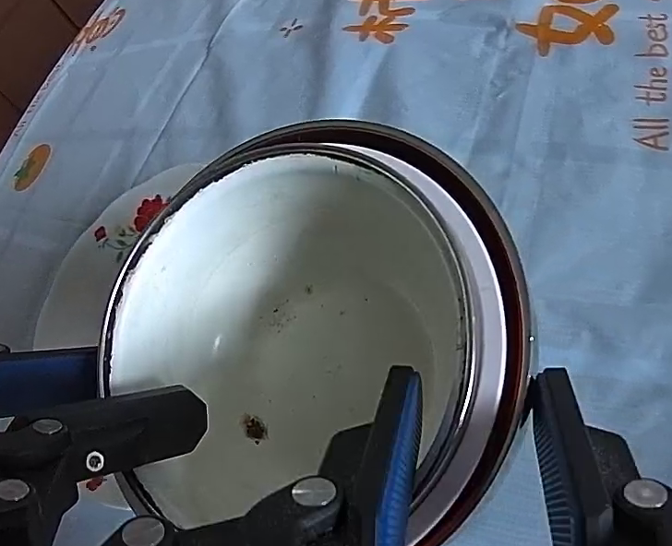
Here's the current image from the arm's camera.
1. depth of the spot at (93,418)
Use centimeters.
12.6cm
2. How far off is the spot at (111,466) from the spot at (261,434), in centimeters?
5.9cm
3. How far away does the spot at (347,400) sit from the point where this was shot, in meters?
0.170m
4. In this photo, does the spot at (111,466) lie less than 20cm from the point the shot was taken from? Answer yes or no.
Yes
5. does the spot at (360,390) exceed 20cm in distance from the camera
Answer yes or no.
No
